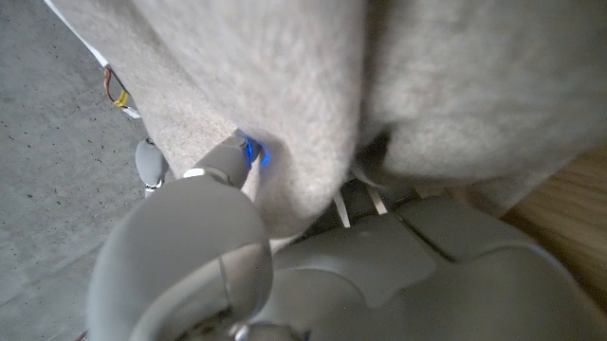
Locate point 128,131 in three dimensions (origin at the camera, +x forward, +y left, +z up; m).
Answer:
(0.634, 0.514, 0.127)

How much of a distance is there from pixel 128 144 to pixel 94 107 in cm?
11.6

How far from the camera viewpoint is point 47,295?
0.705 metres

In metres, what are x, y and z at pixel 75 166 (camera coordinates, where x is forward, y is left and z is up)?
(0.607, 0.643, 0.028)

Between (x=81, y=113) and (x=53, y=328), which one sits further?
(x=53, y=328)

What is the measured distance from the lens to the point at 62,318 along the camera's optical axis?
29.84 inches

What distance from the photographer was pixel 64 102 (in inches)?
21.30

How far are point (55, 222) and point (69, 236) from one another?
5.9 cm

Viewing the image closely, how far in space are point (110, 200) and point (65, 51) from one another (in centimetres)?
39.7

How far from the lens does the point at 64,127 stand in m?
0.562

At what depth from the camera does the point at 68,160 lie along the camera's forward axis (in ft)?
1.951

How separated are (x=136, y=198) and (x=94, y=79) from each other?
0.353 meters

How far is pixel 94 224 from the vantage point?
0.696 meters

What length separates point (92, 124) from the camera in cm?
58.7

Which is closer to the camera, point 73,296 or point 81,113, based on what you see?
point 81,113

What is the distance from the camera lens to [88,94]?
556 millimetres

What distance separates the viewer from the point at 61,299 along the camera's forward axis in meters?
0.733

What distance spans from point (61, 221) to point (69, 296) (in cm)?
28.8

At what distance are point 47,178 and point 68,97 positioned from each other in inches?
8.90

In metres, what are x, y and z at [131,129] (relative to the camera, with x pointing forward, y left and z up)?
(0.635, 0.506, 0.132)
